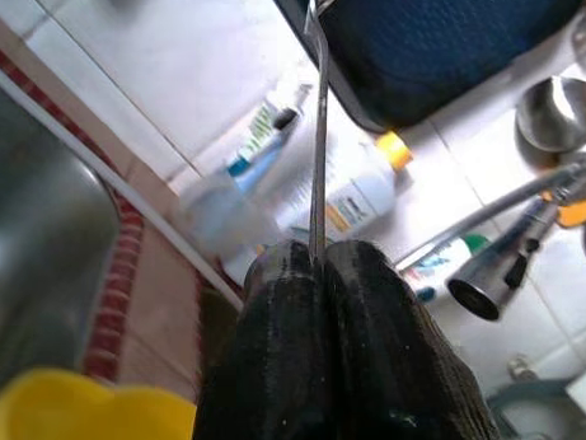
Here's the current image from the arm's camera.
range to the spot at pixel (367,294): 0.07 m
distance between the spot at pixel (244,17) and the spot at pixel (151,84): 0.11 m
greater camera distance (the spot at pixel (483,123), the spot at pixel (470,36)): The spot at pixel (483,123)
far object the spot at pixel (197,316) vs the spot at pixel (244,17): The spot at pixel (244,17)
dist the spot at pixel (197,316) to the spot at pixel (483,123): 0.40 m
